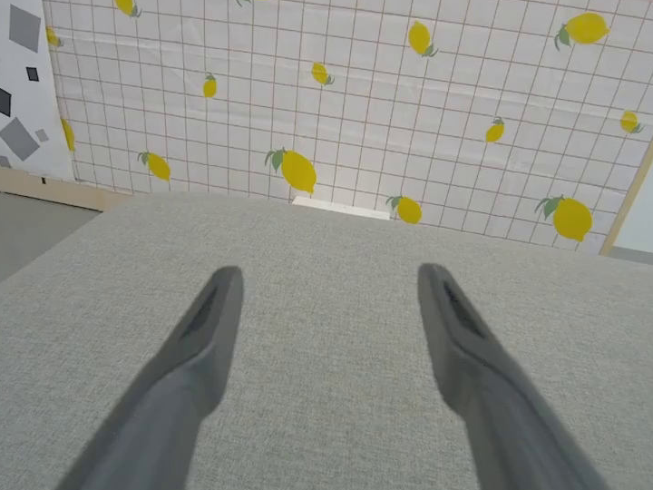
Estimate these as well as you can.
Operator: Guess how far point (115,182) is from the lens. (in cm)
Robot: Approx. 109.5 centimeters
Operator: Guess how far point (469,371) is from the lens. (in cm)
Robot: Approx. 8.1 centimeters
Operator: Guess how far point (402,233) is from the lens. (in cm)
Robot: Approx. 44.7 centimeters
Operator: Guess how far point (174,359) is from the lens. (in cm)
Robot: Approx. 7.9 centimeters
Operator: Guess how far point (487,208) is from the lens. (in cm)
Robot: Approx. 96.4 centimeters
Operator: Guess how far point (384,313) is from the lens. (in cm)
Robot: Approx. 32.3 centimeters
